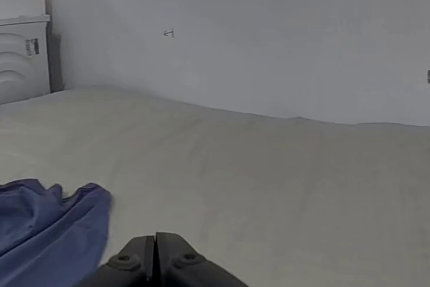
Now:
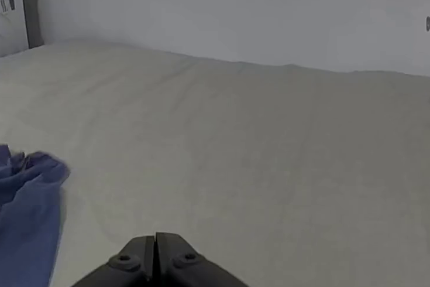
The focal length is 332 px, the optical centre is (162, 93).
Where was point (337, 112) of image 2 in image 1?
[338, 162]
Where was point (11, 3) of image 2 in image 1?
[35, 48]
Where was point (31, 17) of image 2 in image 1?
[54, 62]
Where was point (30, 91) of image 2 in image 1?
[56, 135]
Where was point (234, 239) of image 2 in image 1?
[242, 271]
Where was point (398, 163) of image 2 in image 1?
[390, 207]
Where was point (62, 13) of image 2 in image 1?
[83, 60]
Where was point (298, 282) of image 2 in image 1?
out of view
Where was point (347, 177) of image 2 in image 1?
[343, 220]
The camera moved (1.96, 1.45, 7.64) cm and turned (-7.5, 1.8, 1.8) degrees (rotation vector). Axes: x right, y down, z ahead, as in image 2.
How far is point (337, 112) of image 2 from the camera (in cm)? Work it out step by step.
In image 1: (338, 162)
Lens distortion: too large to triangulate
Depth by eye ≈ 62.3 cm
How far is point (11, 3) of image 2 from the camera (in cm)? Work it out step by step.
In image 1: (35, 48)
Lens distortion: too large to triangulate
Depth by eye ≈ 131.5 cm
